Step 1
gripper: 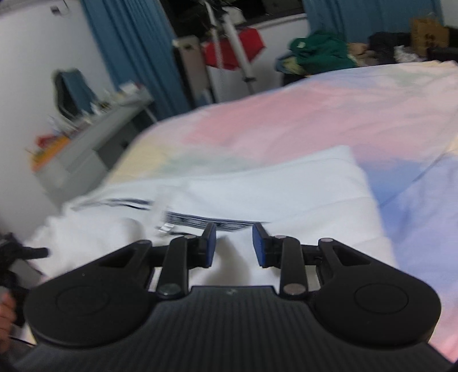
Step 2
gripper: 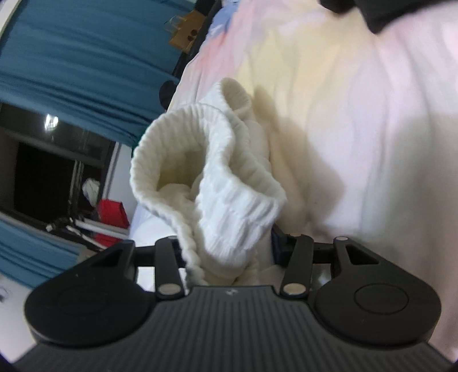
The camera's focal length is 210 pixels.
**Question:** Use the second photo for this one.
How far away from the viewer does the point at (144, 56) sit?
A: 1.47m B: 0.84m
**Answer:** A

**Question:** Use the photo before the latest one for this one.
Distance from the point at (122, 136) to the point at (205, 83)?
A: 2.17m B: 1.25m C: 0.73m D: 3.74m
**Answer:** B

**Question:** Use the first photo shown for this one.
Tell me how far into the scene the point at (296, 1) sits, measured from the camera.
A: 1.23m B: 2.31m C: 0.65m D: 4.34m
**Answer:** A

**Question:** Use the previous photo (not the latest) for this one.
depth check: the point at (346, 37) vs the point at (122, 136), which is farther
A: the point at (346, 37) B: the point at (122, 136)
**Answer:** B

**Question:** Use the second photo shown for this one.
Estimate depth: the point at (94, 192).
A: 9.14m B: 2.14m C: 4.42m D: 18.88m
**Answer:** B

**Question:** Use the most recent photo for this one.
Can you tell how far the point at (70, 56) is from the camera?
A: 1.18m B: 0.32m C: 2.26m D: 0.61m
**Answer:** A

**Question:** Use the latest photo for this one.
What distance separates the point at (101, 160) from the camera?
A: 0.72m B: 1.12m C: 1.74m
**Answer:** C

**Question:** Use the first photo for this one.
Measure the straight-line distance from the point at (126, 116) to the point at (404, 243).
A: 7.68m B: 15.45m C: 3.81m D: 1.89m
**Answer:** D

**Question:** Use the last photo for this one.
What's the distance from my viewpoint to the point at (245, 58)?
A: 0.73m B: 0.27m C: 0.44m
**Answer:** B

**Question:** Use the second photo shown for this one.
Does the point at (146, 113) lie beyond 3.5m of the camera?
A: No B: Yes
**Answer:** A

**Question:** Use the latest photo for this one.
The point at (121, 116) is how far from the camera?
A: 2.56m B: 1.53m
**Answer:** B

